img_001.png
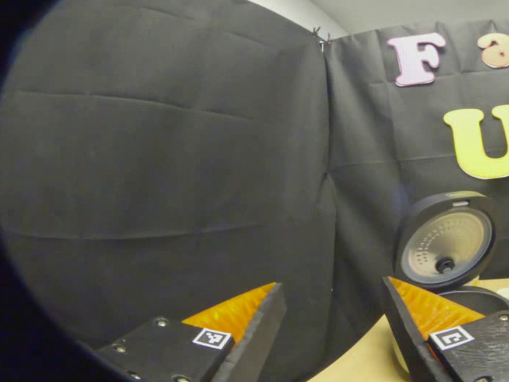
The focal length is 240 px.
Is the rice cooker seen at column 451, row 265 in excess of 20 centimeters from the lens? Yep.
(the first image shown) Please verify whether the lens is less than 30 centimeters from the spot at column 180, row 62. Nope.
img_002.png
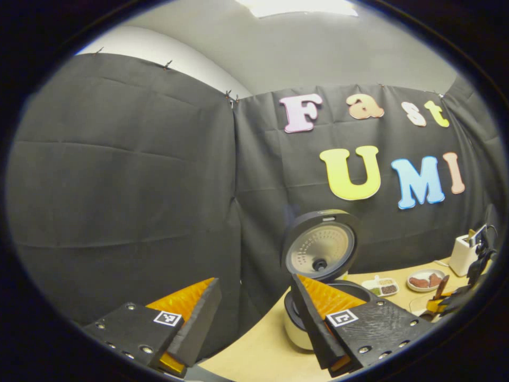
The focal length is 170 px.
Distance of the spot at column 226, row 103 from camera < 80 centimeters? Nope.
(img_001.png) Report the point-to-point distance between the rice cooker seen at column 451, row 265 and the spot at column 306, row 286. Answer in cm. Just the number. 64.7
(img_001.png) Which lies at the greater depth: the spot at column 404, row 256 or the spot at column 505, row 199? spot at column 505, row 199
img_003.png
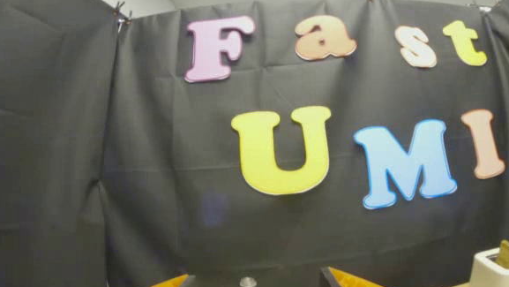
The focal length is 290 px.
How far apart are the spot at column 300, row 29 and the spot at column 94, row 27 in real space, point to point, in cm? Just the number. 96.6
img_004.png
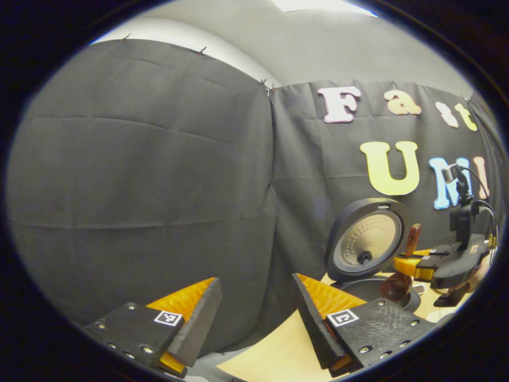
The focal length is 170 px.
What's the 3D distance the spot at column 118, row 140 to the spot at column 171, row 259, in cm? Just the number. 52.7
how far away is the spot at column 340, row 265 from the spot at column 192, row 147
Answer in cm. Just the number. 72.3
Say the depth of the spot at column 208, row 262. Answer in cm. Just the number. 66.1
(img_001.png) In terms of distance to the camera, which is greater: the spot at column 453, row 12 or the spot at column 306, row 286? spot at column 453, row 12
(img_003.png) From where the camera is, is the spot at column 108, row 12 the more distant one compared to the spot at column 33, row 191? Yep.
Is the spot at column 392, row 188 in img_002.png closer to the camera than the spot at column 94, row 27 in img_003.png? Yep.
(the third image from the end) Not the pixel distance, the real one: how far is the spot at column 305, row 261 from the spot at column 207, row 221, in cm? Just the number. 57.4
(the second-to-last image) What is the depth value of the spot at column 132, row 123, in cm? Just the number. 106.8
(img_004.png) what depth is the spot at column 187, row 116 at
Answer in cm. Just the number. 63.4
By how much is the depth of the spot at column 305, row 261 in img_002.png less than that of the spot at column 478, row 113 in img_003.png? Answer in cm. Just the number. 45.6
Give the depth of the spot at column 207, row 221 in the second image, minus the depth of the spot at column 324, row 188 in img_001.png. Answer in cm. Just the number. -15.6
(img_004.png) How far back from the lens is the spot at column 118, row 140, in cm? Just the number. 40.9
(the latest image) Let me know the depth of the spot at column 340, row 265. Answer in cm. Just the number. 38.8
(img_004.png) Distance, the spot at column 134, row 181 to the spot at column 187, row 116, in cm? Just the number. 39.0
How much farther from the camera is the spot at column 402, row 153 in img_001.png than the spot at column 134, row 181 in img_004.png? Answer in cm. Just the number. 33.0
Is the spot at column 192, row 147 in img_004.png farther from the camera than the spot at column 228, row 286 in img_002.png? Nope.
